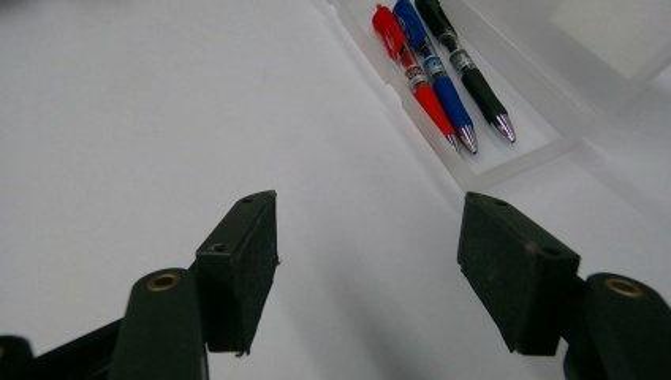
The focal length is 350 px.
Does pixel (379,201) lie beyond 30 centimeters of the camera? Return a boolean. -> false
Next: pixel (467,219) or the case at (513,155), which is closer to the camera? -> Pixel (467,219), I think.
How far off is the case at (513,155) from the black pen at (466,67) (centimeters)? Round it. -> Straight line: 6 centimeters.
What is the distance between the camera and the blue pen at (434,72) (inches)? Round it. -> Close to 8 inches.
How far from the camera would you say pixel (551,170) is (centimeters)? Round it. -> I'd say 18 centimeters.
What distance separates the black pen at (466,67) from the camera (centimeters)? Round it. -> It's 21 centimeters away.
